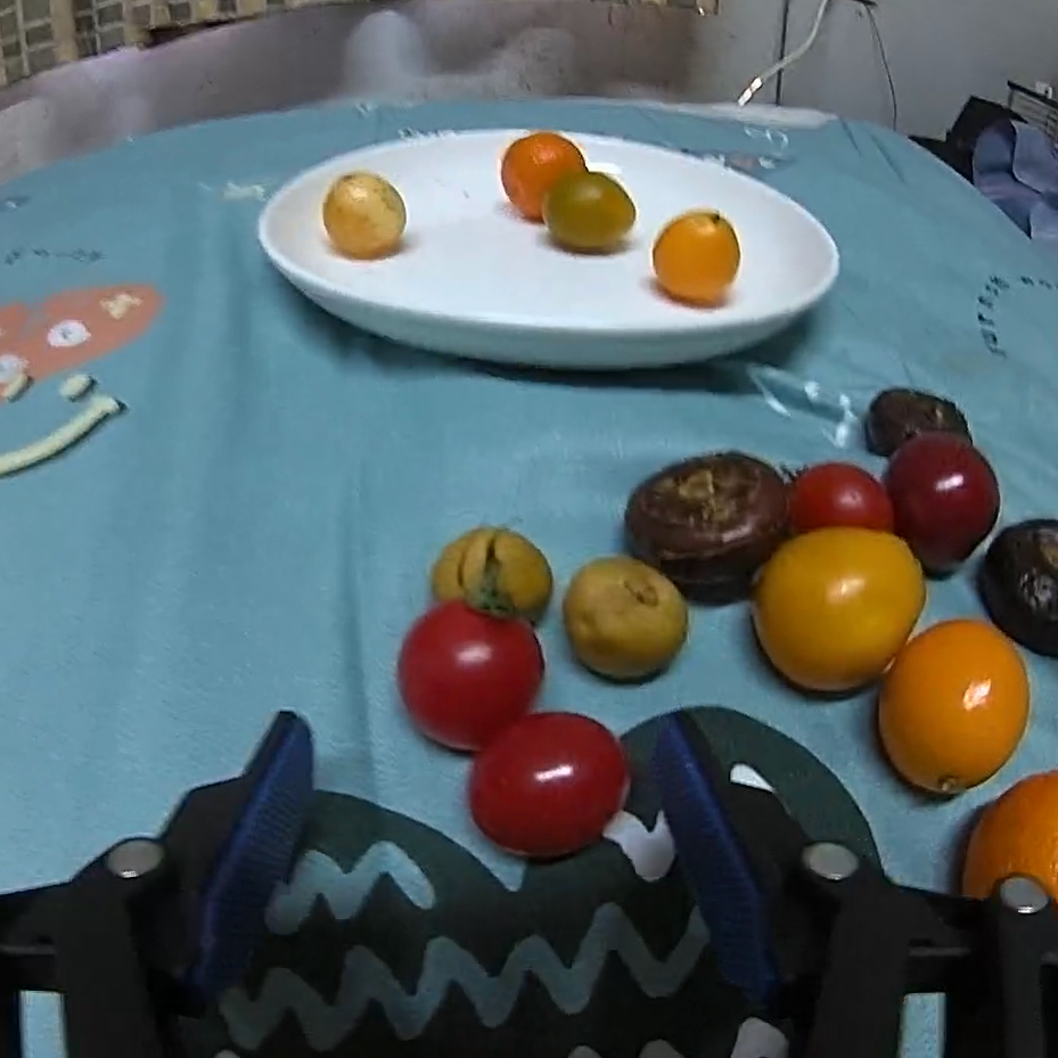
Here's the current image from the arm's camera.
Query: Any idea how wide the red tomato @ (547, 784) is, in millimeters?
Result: 29 millimeters
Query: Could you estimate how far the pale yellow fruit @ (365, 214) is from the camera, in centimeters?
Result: 26.4 centimeters
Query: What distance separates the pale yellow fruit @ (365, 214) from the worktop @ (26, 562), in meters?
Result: 0.189 meters
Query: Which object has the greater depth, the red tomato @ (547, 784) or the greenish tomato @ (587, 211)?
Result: The greenish tomato
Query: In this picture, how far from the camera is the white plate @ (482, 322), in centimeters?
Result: 20.2 centimeters
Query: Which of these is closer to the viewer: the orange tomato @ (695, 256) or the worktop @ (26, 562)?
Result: The worktop
